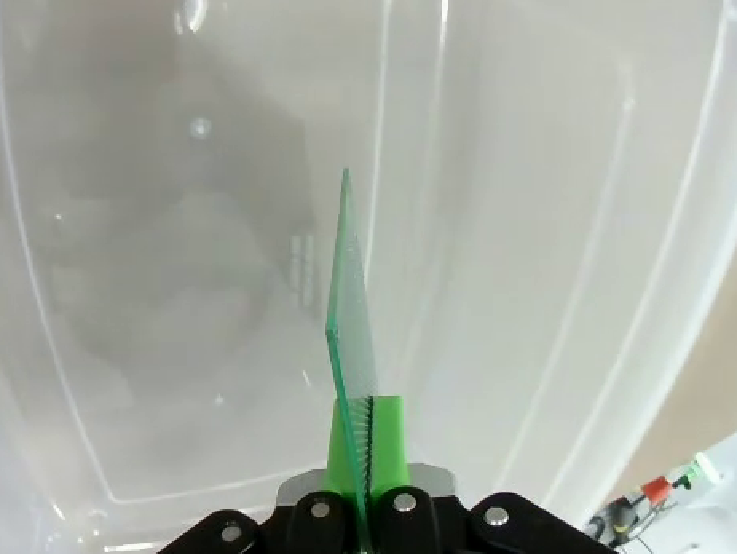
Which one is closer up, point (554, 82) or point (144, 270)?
point (554, 82)
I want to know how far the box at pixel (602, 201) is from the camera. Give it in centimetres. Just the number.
14.9
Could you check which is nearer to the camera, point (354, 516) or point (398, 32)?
point (354, 516)
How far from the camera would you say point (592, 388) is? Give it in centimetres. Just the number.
16.5
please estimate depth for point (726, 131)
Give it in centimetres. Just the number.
11.0
